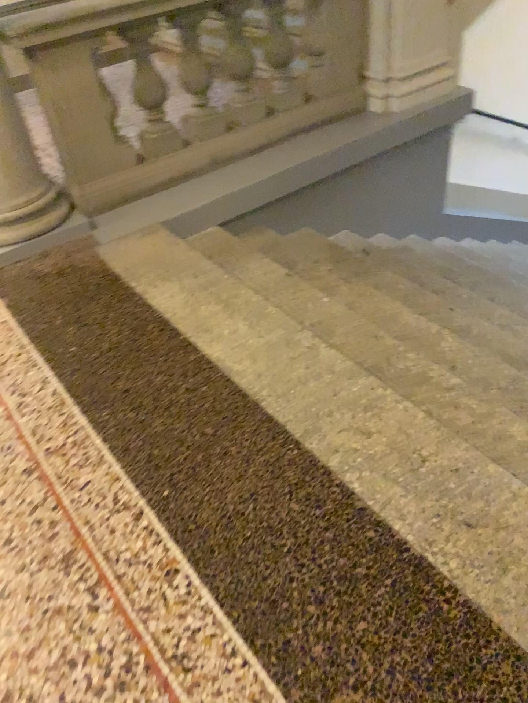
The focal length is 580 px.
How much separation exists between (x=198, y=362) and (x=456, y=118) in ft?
9.38

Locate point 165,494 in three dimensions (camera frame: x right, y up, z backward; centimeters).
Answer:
(-27, -42, -162)

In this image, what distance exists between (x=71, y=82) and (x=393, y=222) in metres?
2.35

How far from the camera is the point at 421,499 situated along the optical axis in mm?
1530

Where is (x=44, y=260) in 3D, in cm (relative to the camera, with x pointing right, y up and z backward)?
(-101, 38, -269)

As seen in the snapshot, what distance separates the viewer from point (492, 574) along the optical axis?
136 centimetres

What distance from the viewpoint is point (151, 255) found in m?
2.64

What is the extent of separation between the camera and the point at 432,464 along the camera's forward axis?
5.32 feet

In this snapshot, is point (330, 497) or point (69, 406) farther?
point (69, 406)

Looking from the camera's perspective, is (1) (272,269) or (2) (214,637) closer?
(2) (214,637)

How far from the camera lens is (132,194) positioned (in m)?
3.00

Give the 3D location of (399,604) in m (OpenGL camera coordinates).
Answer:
(0.31, -0.59, -1.33)

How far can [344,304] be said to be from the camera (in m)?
2.58

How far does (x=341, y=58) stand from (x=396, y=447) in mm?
2756

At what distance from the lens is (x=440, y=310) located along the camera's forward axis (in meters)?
2.80

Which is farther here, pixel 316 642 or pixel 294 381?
pixel 294 381

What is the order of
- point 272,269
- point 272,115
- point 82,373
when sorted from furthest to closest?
point 272,115, point 272,269, point 82,373

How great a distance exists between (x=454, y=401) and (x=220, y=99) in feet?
10.4

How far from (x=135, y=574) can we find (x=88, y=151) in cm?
208

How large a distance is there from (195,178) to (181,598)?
7.77 feet

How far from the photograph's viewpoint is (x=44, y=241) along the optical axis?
2.73 meters

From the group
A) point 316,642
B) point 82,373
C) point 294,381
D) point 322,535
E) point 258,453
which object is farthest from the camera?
point 82,373

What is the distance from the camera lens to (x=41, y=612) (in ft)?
4.60
